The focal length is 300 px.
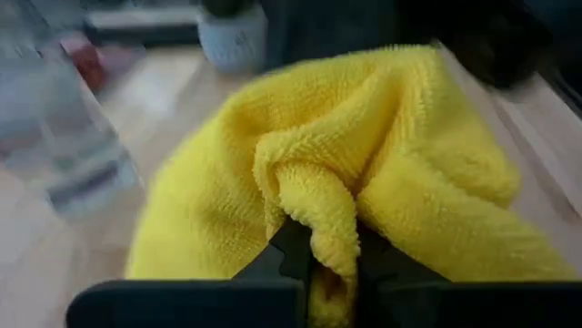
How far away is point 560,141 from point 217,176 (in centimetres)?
28.5

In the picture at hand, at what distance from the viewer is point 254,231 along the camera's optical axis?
103 mm

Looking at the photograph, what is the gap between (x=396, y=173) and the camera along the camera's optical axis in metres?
0.08

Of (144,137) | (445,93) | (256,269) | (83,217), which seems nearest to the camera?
(256,269)

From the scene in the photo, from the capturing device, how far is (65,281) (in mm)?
189

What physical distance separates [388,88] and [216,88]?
274 mm

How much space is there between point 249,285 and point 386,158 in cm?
6.4

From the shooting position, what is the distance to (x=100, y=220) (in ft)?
0.72

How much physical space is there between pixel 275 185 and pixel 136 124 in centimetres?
25.9

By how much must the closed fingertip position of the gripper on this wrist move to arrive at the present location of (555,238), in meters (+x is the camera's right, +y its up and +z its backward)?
(0.157, -0.026, -0.077)

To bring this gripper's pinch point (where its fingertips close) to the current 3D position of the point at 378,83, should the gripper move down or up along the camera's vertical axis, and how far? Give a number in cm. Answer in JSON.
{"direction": "up", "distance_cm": 4.4}

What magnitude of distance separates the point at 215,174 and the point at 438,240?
75 mm

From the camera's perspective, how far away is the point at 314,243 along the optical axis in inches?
2.86

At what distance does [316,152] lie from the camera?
85mm

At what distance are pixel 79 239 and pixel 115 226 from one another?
0.03 meters

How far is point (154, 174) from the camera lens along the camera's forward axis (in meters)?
0.25

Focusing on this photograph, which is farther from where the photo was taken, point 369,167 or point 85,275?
point 85,275

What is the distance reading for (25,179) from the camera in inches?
9.07

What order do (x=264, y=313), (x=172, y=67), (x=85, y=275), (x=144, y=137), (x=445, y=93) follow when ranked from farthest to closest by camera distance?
(x=172, y=67) → (x=144, y=137) → (x=85, y=275) → (x=445, y=93) → (x=264, y=313)

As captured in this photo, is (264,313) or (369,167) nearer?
(264,313)

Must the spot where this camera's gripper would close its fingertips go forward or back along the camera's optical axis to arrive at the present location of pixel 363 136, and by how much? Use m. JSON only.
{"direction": "back", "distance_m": 0.022}

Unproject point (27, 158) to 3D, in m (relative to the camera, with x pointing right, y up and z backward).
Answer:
(-0.200, 0.006, -0.219)

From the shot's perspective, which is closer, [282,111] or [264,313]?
[264,313]

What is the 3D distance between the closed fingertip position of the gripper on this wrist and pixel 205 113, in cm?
22.6

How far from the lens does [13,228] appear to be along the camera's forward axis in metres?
0.22

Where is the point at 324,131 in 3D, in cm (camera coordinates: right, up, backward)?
(0.9, 1.0, -8.5)

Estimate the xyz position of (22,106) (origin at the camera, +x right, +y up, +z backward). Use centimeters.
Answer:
(-18.6, 4.2, -20.0)
